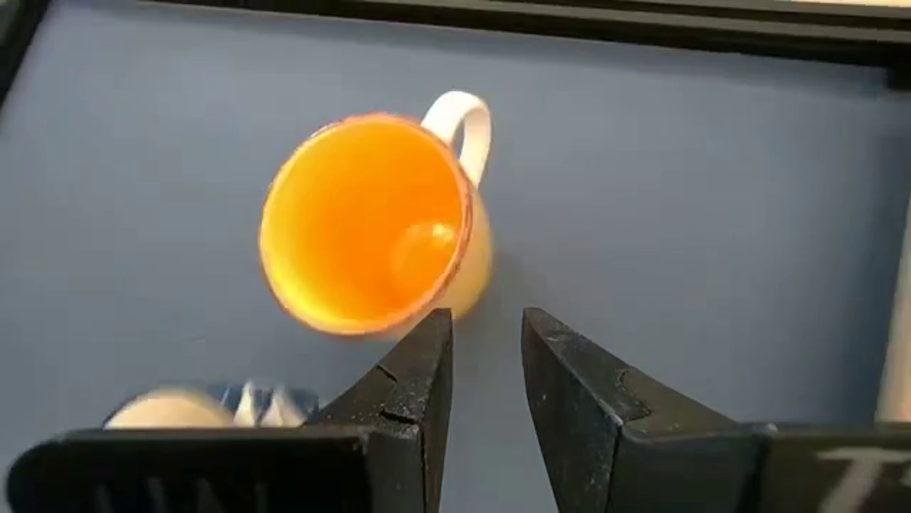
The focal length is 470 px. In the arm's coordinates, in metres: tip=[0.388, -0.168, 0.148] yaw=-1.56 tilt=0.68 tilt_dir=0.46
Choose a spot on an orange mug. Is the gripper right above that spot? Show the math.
Orange mug: at (369, 221)
Spot straight below the gripper: (564, 356)
Offset right in the image ≈ -0.084 m
Offset up in the image ≈ 0.063 m
Image right, in the arm's axes = (cos(yaw), sin(yaw)) = (cos(-1.56), sin(-1.56)) = (0.011, -1.000)
Image up, in the arm's axes = (-sin(yaw), cos(yaw)) = (1.000, 0.011)
Move = offset right * image right + offset up * image up = -0.084 * (0.011, -1.000) + 0.063 * (1.000, 0.011) = (0.062, 0.085) m
Target = tip + move = (0.388, -0.168) + (0.062, 0.085) = (0.450, -0.083) m
Length of the move = sqrt(0.062^2 + 0.085^2) = 0.105 m
Lined up (within 0.02 m)? 0.105 >= 0.02, so no
